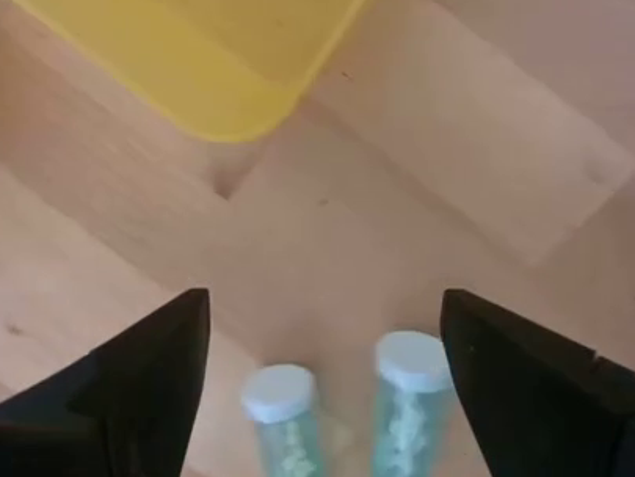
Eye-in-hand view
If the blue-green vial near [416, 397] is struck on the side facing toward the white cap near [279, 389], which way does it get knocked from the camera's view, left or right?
right
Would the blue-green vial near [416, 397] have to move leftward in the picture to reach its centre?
yes
